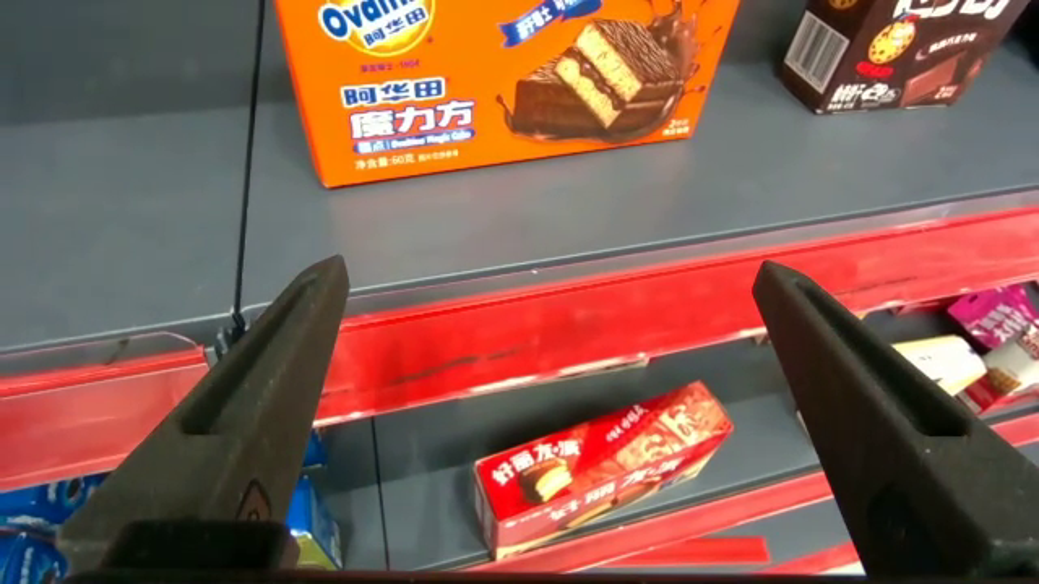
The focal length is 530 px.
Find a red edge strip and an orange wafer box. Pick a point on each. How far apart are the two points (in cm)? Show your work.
Red edge strip: at (536, 331), depth ~ 21.2 cm
Orange wafer box: at (505, 81), depth ~ 21.6 cm
Offset across the image ~ 10.2 cm
Depth offset = 21.6 - 21.2 = 0.4 cm
Straight-line distance = sqrt(offset across the image**2 + depth offset**2) = sqrt(10.2**2 + 0.4**2) = 10.2 cm
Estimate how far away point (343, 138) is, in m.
0.213
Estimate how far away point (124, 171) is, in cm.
23.1
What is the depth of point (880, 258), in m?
0.245
